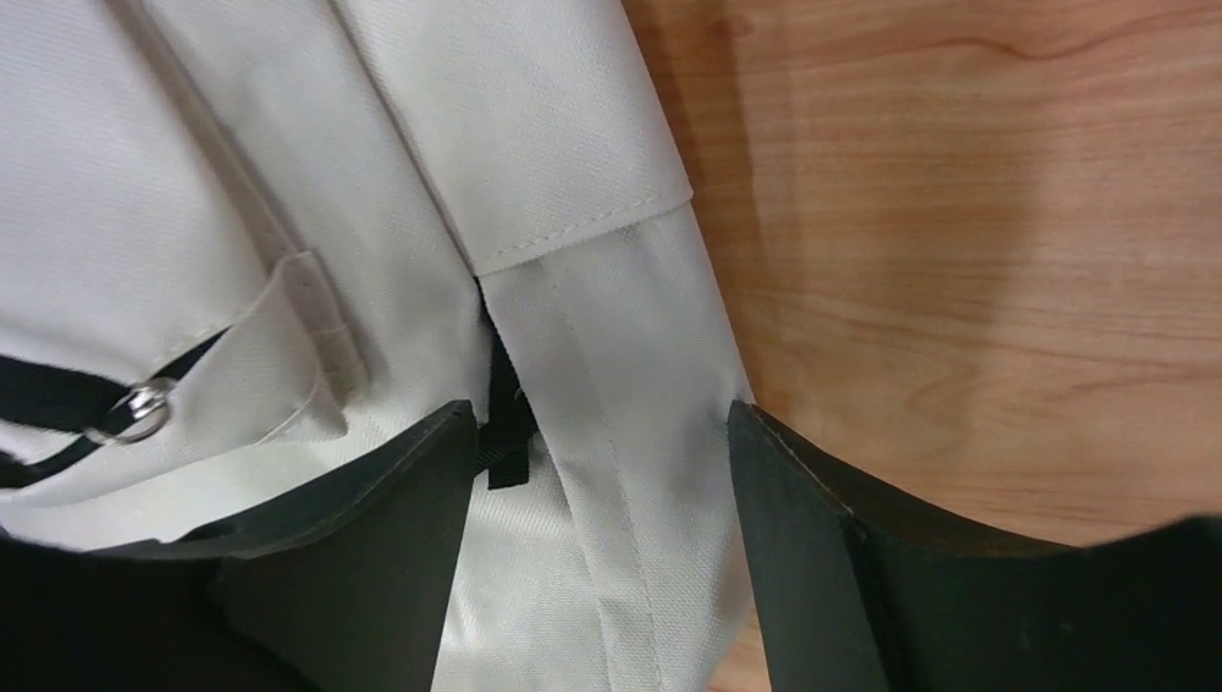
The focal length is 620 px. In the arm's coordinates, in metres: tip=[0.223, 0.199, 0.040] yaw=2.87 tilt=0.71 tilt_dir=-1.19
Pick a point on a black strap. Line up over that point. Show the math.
Black strap: at (65, 394)
Going straight down, the gripper lands at: (580, 417)
Gap right in the picture ~ -0.075 m
Gap up in the picture ~ 0.019 m
Picture right, in the arm's axes = (cos(yaw), sin(yaw)) = (cos(2.87), sin(2.87)) = (-0.963, 0.268)
Picture up, in the arm's axes = (-sin(yaw), cos(yaw)) = (-0.268, -0.963)
Move = gap right * picture right + gap up * picture up = -0.075 * (-0.963, 0.268) + 0.019 * (-0.268, -0.963) = (0.067, -0.038) m
Target = tip + move = (0.223, 0.199) + (0.067, -0.038) = (0.290, 0.161) m
Distance to move = sqrt(0.067**2 + (-0.038)**2) = 0.077 m
Lined up already (within 0.02 m)? 0.077 >= 0.02, so no
